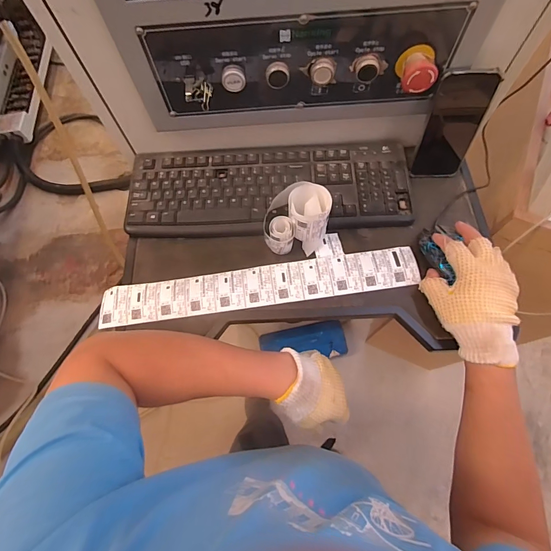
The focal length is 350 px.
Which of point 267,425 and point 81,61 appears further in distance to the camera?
point 267,425

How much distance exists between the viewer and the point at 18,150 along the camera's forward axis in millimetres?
1946

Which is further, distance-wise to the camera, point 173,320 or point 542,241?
point 542,241

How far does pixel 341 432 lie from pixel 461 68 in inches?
53.39

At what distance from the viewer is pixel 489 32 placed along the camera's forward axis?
39.4 centimetres

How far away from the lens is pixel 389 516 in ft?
1.069

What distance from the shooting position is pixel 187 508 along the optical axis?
272 millimetres

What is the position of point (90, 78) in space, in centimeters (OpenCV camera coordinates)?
(-24.2, -25.9, 44.6)

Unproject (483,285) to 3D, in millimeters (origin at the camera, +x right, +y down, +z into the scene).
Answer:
(246, 12, 413)

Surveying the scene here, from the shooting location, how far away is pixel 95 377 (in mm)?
372

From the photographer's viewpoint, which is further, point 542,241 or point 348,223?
point 542,241

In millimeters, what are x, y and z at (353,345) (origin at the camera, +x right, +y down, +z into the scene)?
(349, 308, 1554)

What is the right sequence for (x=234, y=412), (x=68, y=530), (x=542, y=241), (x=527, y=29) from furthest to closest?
(x=234, y=412) > (x=542, y=241) > (x=527, y=29) > (x=68, y=530)

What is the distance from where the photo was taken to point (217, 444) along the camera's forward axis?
4.375 ft

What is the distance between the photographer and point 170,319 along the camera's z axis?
0.490 metres

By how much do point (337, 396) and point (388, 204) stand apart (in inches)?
11.30

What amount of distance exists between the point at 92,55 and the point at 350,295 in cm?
45.5

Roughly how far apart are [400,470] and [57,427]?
4.623 feet

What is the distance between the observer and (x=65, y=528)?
0.737ft

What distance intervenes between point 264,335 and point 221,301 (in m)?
1.027

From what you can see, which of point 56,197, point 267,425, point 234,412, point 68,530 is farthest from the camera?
point 56,197

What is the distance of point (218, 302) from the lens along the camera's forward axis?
1.615 ft

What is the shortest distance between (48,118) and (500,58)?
239.2cm
